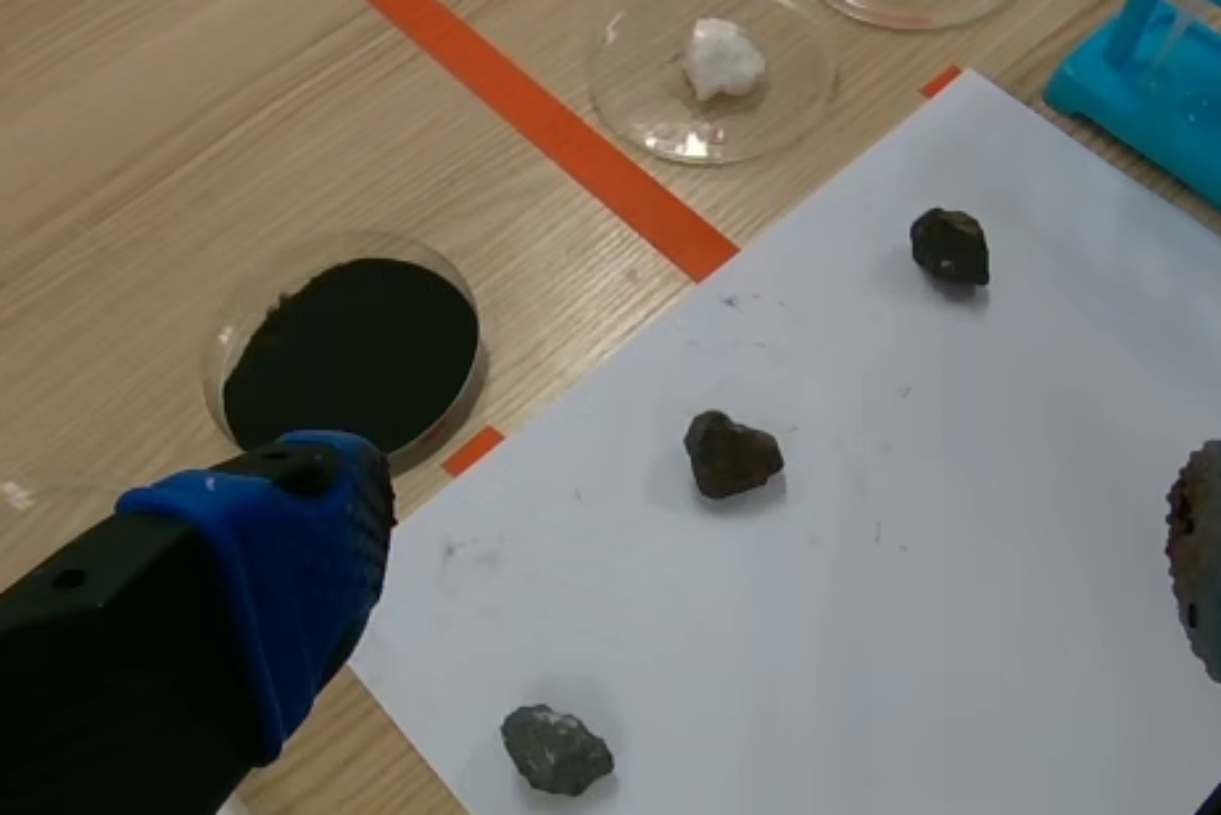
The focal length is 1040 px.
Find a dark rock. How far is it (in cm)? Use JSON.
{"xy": [555, 750], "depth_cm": 26.0}
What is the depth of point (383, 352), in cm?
33.1
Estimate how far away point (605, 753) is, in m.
0.267
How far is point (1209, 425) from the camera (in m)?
0.314
